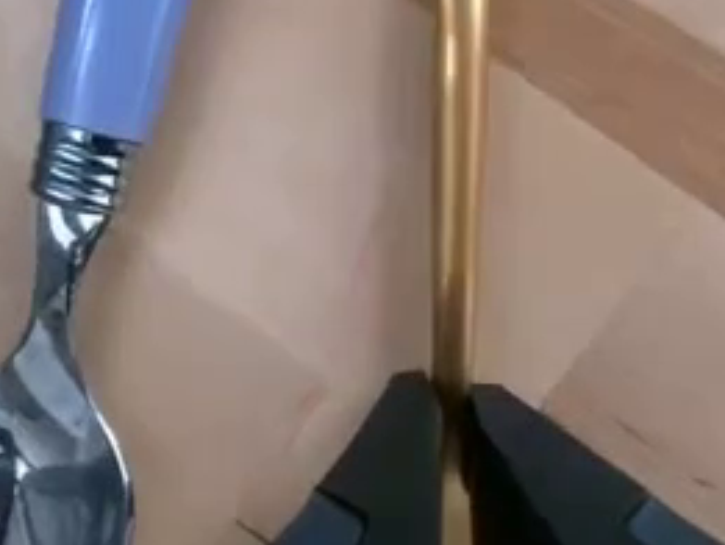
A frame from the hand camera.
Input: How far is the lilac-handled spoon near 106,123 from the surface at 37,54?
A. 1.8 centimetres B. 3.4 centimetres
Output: A.
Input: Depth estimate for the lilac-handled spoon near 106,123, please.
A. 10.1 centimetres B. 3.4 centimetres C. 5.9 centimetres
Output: A.
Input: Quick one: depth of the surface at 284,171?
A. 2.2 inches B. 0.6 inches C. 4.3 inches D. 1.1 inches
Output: C.
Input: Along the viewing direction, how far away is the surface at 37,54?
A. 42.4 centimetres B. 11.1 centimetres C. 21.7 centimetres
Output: B.
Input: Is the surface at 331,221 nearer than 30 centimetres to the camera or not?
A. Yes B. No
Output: A.
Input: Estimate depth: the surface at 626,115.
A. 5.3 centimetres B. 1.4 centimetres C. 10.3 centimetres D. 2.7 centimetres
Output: C.
